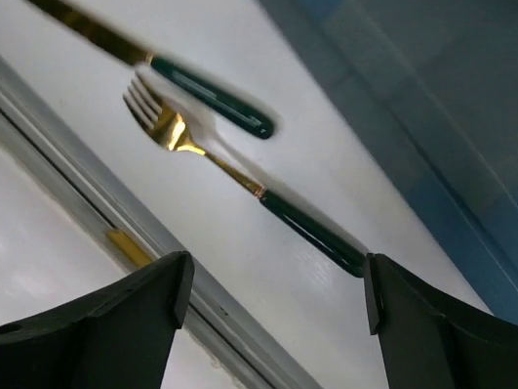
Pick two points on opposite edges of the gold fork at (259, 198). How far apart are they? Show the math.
Real span: about 18.3 cm
Opposite edges: (127, 92), (355, 276)
Apparent span = sqrt((355 - 127)^2 + (276 - 92)^2) = 293 px
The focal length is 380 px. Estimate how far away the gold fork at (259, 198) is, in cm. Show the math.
Depth = focal length * real span / apparent span = 380 * 18.3 / 293 = 23.7 cm
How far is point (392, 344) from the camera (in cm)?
11.6
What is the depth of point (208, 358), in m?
0.294
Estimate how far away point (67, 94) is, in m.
0.248
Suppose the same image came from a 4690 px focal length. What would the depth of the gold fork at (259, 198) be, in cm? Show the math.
Depth = focal length * real span / apparent span = 4690 * 18.3 / 293 = 292.9 cm
